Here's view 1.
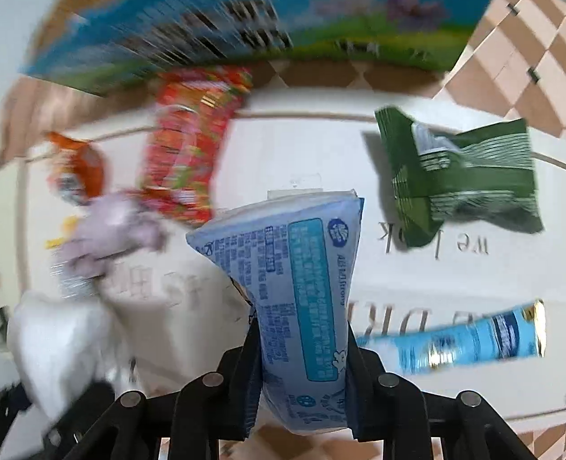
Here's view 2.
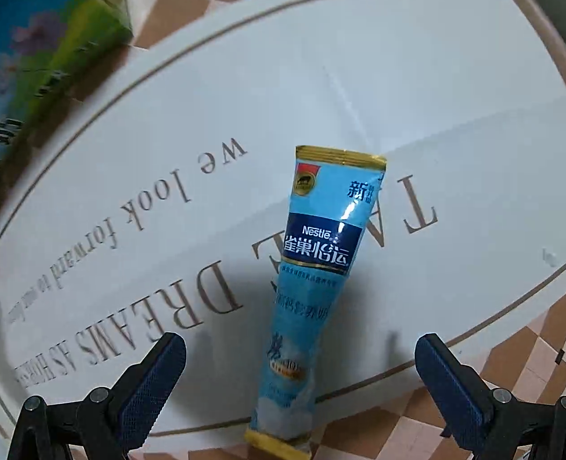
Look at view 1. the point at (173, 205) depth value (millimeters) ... 201
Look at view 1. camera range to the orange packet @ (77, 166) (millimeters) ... 215
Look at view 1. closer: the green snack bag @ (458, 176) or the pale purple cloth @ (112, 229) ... green snack bag
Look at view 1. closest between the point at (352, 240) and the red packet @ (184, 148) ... point at (352, 240)
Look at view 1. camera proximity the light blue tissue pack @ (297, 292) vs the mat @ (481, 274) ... light blue tissue pack
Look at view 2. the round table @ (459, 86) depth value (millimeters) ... 118
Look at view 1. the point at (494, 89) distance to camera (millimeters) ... 152
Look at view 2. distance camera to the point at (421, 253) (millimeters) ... 127
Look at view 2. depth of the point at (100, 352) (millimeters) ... 151
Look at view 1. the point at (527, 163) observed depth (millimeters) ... 140
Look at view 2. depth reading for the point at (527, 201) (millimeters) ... 117
